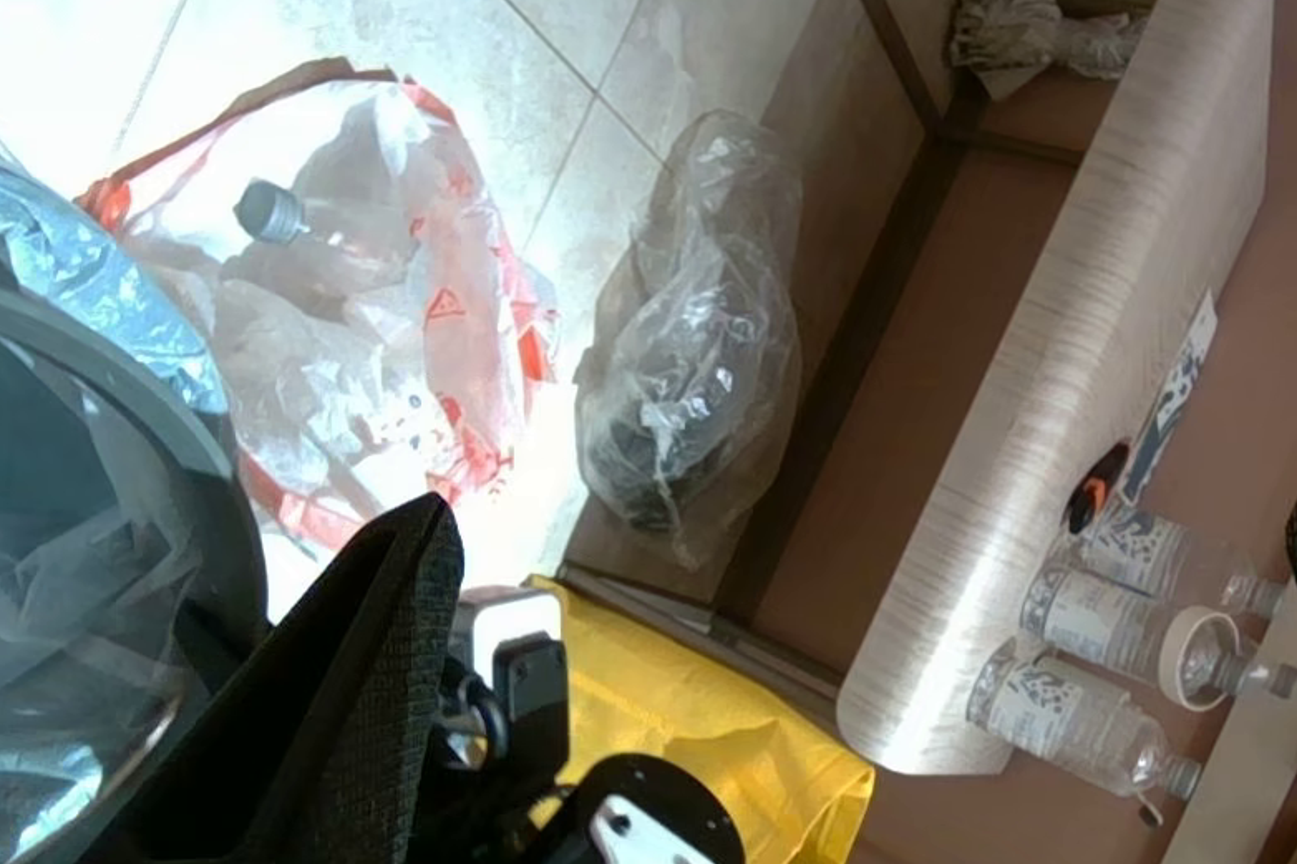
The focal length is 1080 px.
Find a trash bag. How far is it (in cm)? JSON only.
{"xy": [694, 365], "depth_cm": 85.8}
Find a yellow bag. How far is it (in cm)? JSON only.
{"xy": [665, 705], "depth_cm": 86.6}
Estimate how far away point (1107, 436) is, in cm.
90.5
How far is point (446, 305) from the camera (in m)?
0.56
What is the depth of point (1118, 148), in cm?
78.3
